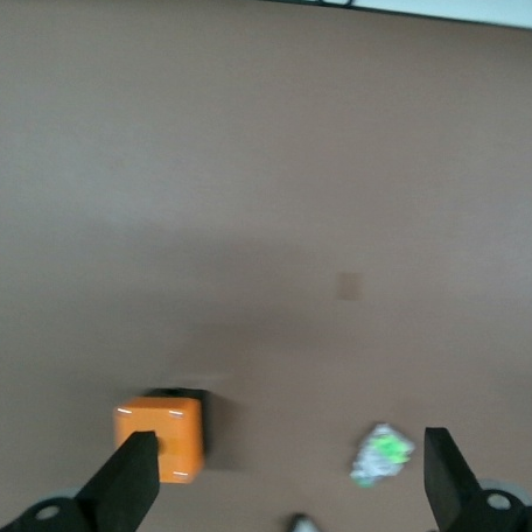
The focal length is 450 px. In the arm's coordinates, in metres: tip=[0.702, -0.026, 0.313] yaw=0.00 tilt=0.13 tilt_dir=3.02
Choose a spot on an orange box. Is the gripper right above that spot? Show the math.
Orange box: pixel (174, 418)
Spot straight below the gripper: (353, 304)
Gap right in the picture ≈ -0.175 m
Gap up in the picture ≈ -0.104 m
Picture right, in the arm's axes = (cos(yaw), sin(yaw)) = (cos(0.00), sin(0.00)) = (1.000, 0.000)
Picture up, in the arm's axes = (-sin(yaw), cos(yaw)) = (0.000, 1.000)
Move = gap right * picture right + gap up * picture up = -0.175 * (1.000, 0.000) + (-0.104) * (0.000, 1.000) = (-0.175, -0.104) m
New position = tip + move = (0.702, -0.026) + (-0.175, -0.104) = (0.527, -0.130) m
Distance to move = sqrt((-0.175)^2 + (-0.104)^2) = 0.204 m
Lined up (within 0.02 m)? 0.204 >= 0.02, so no
